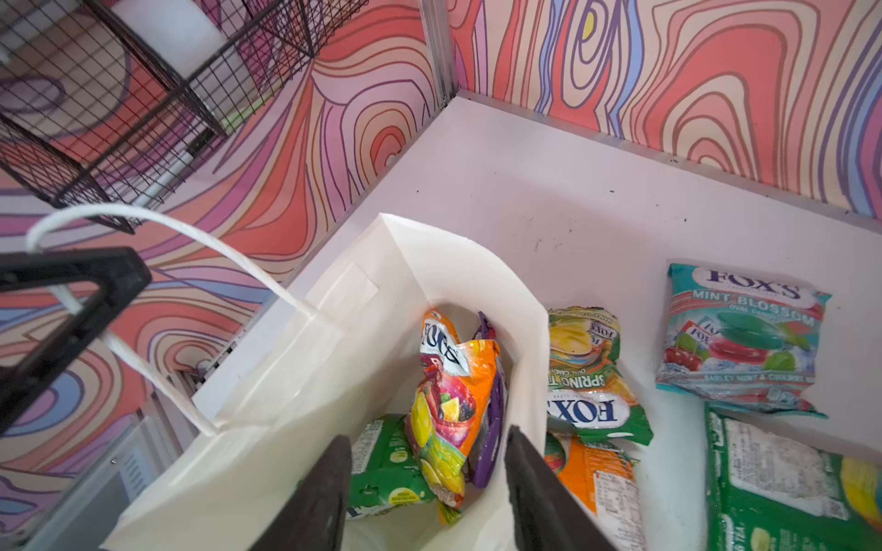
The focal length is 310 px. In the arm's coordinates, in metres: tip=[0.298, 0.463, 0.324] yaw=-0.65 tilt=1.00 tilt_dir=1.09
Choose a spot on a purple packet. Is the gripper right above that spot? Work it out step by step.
Purple packet: pixel (482, 458)
Going straight down, the gripper lands at: (476, 456)
Gap right in the picture ~ 0.005 m
Gap up in the picture ~ -0.001 m
Picture right, in the arm's axes = (cos(yaw), sin(yaw)) = (cos(-0.65), sin(-0.65)) = (0.796, -0.605)
Picture up, in the arm's axes = (-sin(yaw), cos(yaw)) = (0.605, 0.796)
Move = gap right * picture right + gap up * picture up = 0.005 * (0.796, -0.605) + (-0.001) * (0.605, 0.796) = (0.003, -0.004) m
Target = tip + move = (0.298, 0.463) + (0.003, -0.004) = (0.301, 0.459) m
Distance to move = sqrt(0.003**2 + (-0.004)**2) = 0.005 m
Lined up (within 0.02 m)? 0.005 < 0.02, so yes
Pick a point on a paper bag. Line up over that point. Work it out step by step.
Paper bag: pixel (341, 372)
Going straight down, the gripper lands at: (476, 456)
Gap right in the picture ~ -0.096 m
Gap up in the picture ~ 0.055 m
Picture right, in the arm's axes = (cos(yaw), sin(yaw)) = (cos(-0.65), sin(-0.65)) = (0.796, -0.605)
Picture up, in the arm's axes = (-sin(yaw), cos(yaw)) = (0.605, 0.796)
Move = gap right * picture right + gap up * picture up = -0.096 * (0.796, -0.605) + 0.055 * (0.605, 0.796) = (-0.043, 0.102) m
Target = tip + move = (0.298, 0.463) + (-0.043, 0.102) = (0.255, 0.565) m
Distance to move = sqrt((-0.043)**2 + 0.102**2) = 0.111 m
Lined up before moving (within 0.02 m)? 0.111 >= 0.02, so no
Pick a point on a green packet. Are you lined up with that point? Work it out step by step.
Green packet: pixel (387, 485)
Going straight down, the gripper lands at: (476, 456)
Gap right in the picture ~ -0.083 m
Gap up in the picture ~ -0.020 m
Picture right, in the arm's axes = (cos(yaw), sin(yaw)) = (cos(-0.65), sin(-0.65)) = (0.796, -0.605)
Picture up, in the arm's axes = (-sin(yaw), cos(yaw)) = (0.605, 0.796)
Move = gap right * picture right + gap up * picture up = -0.083 * (0.796, -0.605) + (-0.020) * (0.605, 0.796) = (-0.078, 0.034) m
Target = tip + move = (0.298, 0.463) + (-0.078, 0.034) = (0.220, 0.497) m
Distance to move = sqrt((-0.078)**2 + 0.034**2) = 0.085 m
Lined up (within 0.02 m)? 0.085 >= 0.02, so no
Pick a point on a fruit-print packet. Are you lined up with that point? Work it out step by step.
Fruit-print packet: pixel (742, 335)
Going straight down, the gripper lands at: (476, 456)
Gap right in the picture ~ 0.269 m
Gap up in the picture ~ 0.100 m
Picture right, in the arm's axes = (cos(yaw), sin(yaw)) = (cos(-0.65), sin(-0.65)) = (0.796, -0.605)
Picture up, in the arm's axes = (-sin(yaw), cos(yaw)) = (0.605, 0.796)
Move = gap right * picture right + gap up * picture up = 0.269 * (0.796, -0.605) + 0.100 * (0.605, 0.796) = (0.275, -0.083) m
Target = tip + move = (0.298, 0.463) + (0.275, -0.083) = (0.573, 0.380) m
Distance to move = sqrt(0.275**2 + (-0.083)**2) = 0.287 m
Lined up (within 0.02 m)? 0.287 >= 0.02, so no
